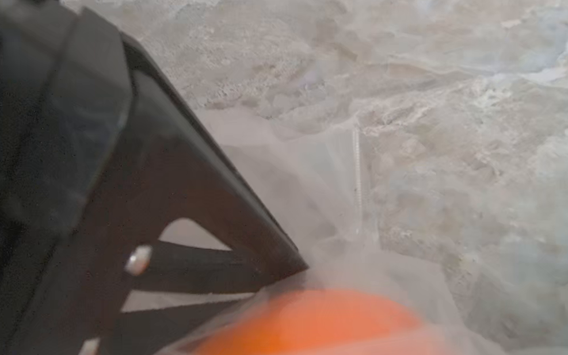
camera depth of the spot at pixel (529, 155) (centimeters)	17.2
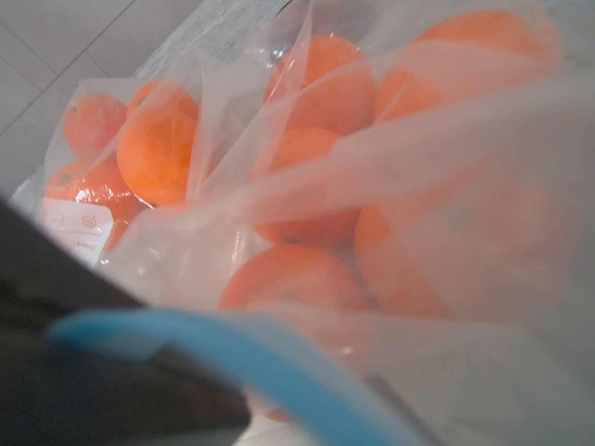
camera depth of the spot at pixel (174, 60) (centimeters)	40.2
